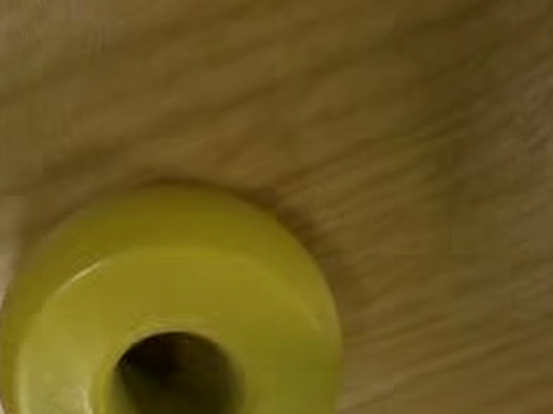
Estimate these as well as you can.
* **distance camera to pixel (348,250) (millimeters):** 113
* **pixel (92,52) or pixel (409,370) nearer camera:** pixel (92,52)
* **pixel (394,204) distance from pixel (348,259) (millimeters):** 11
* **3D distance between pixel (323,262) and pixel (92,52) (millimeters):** 47
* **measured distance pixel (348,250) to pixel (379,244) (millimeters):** 5
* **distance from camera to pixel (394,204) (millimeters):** 111
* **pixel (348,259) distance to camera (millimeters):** 113
